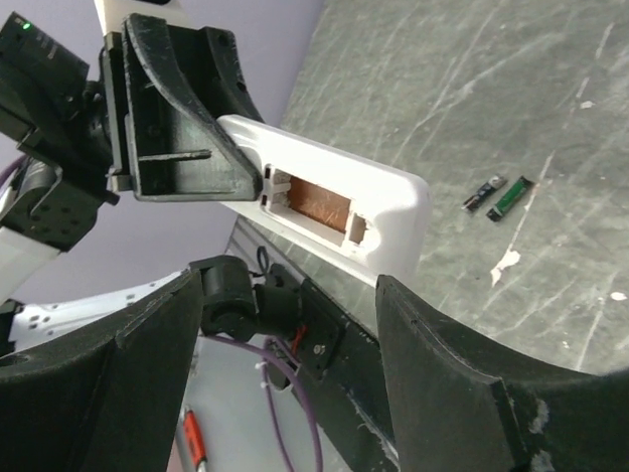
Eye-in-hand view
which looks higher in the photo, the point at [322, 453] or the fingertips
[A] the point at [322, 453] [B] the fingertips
B
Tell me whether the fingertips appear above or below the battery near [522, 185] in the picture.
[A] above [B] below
B
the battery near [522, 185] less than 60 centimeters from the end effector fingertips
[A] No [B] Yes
B
